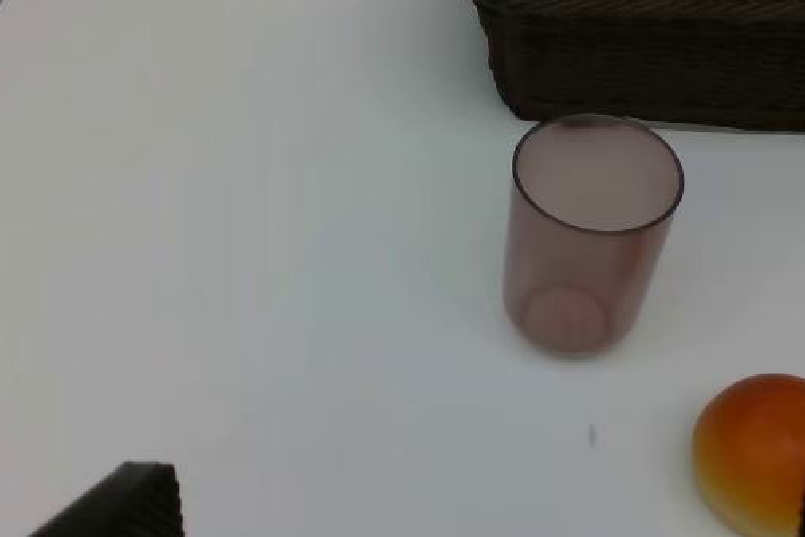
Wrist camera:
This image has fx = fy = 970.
Prompt: Before I pick it up, is the cup wider than 4cm?
Response: yes

Prompt: Tell me how long the cup is, end to end.
Response: 10.7cm

